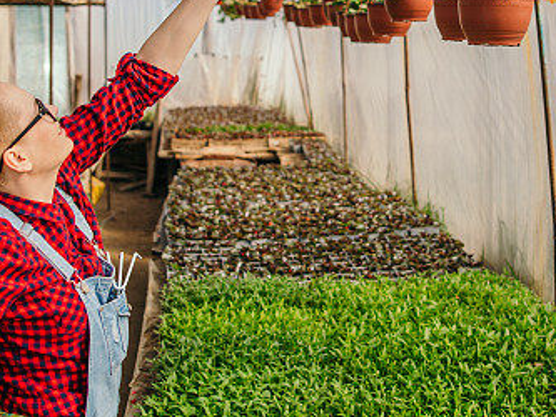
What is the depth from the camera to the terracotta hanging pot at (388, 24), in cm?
479.7
